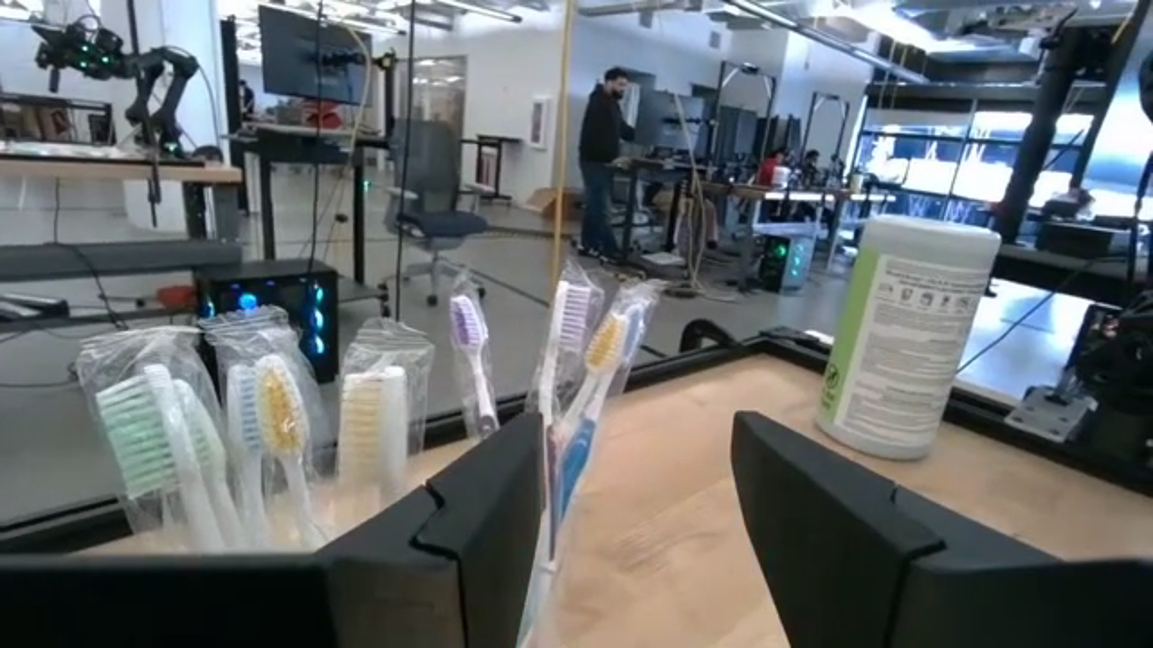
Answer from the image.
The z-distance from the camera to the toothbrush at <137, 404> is 141 mm.
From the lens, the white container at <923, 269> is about 482 mm away.
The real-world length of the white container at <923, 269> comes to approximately 210 mm.
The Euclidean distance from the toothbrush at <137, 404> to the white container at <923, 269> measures 524 mm.
